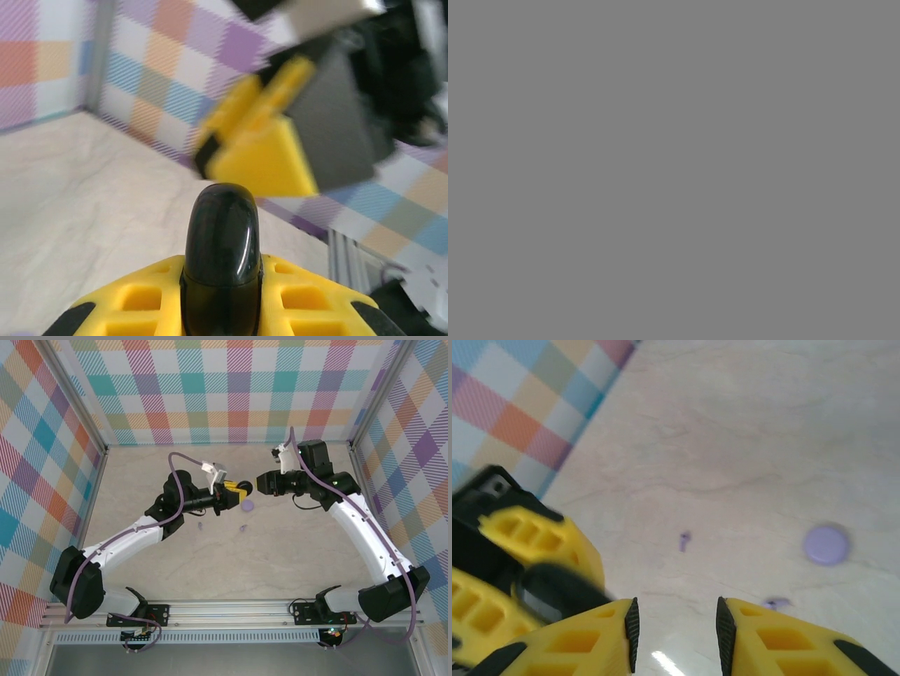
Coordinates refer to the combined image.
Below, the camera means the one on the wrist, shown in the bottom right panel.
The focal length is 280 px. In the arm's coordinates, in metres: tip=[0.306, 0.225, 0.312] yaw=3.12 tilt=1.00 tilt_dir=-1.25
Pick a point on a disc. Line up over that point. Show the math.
Disc: pixel (826, 544)
Where the gripper would land: (791, 634)
Gap right in the picture ≈ 0.061 m
Gap up in the picture ≈ 0.099 m
Picture right, in the arm's axes = (cos(yaw), sin(yaw)) = (cos(3.12), sin(3.12)) = (-1.000, 0.022)
Picture up, in the arm's axes = (-sin(yaw), cos(yaw)) = (-0.022, -1.000)
Move = gap right × picture right + gap up × picture up = 0.061 × (-1.000, 0.022) + 0.099 × (-0.022, -1.000) = (-0.063, -0.098) m
Target = tip + move = (0.306, 0.225) + (-0.063, -0.098) = (0.243, 0.127) m
Length of the move = √((-0.063)² + (-0.098)²) = 0.117 m
Lined up to begin with (within 0.02 m)? 0.117 ≥ 0.02, so no
